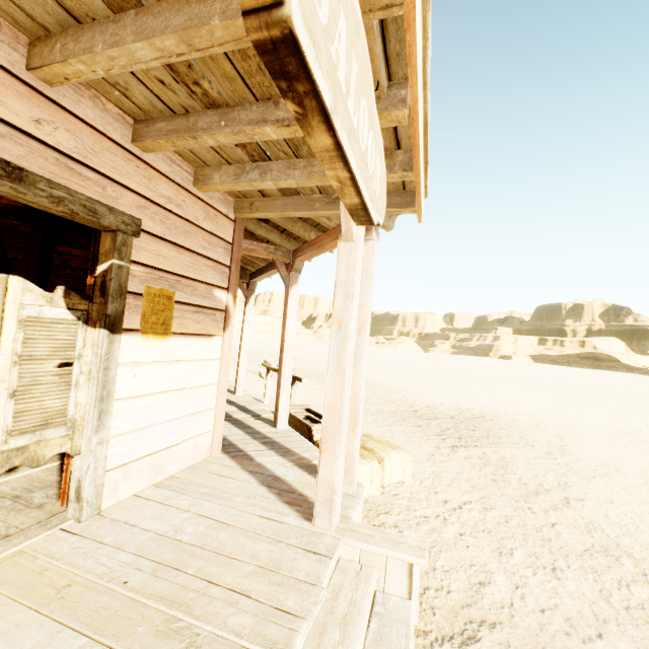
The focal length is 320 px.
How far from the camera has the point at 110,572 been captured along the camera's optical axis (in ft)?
6.12

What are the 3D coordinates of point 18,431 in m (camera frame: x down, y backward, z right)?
(0.64, -1.93, -1.82)

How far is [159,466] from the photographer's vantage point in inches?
117

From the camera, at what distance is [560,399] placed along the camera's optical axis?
1599 cm

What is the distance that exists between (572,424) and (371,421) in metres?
6.66

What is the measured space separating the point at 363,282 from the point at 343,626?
2.54 m

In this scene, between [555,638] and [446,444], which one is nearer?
[555,638]

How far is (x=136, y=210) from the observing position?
254 centimetres

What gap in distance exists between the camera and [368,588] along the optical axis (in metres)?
2.12

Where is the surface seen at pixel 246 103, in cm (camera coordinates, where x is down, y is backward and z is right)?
(-147, -217, -52)

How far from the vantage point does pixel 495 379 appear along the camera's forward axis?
2448 cm

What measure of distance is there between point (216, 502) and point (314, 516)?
865mm

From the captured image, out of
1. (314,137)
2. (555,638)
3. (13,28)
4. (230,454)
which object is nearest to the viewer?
(314,137)

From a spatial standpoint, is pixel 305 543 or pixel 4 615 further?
pixel 305 543

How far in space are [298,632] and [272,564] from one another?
1.63ft

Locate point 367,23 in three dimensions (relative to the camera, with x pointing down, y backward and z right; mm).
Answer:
(-1347, -1454, 193)

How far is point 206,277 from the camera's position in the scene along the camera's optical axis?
3393 millimetres

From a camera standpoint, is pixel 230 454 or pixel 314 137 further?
pixel 230 454

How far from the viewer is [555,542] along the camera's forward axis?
337cm

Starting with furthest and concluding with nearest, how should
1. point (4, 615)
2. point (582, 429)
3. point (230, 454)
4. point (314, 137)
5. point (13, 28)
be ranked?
point (582, 429) > point (230, 454) > point (13, 28) > point (4, 615) > point (314, 137)

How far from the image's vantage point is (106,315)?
2.35 meters

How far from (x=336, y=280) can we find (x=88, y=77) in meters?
1.91

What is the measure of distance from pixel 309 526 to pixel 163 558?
1010 millimetres
